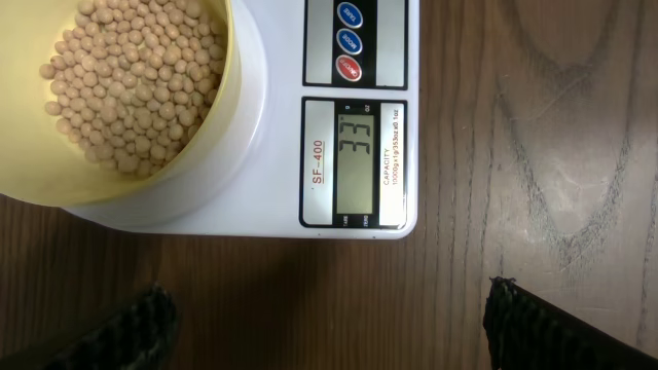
The distance from the camera to the scale is 17.5 centimetres.
At full length, the display measures close to 5.1 centimetres.
A grasp on the display requires a jaw opening of about 1.9 centimetres.
Seen from the camera, the display lies at a depth of 17.4 centimetres.
